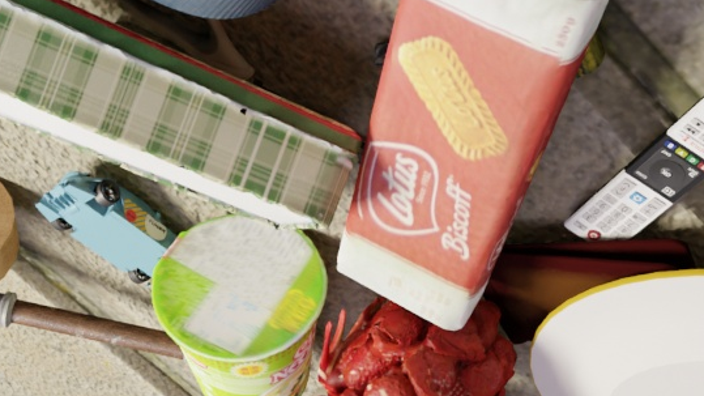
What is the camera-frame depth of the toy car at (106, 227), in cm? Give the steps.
Edges: (55, 185), (161, 257)
Real span across the line of sight: about 7.8 cm
Span in pixels = sqrt((161 - 55)^2 + (257 - 185)^2) = 128 px
Focal length: about 1200 px
Distance = focal length * real span / span in pixels = 1200 * 7.8 / 128 = 73.1 cm
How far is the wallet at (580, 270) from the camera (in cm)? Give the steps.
Edges: (503, 328), (686, 245)
Real span across the line of sight: about 10.2 cm
Span in pixels = sqrt((686 - 503)^2 + (328 - 245)^2) = 201 px
Distance = focal length * real span / span in pixels = 1200 * 10.2 / 201 = 60.9 cm
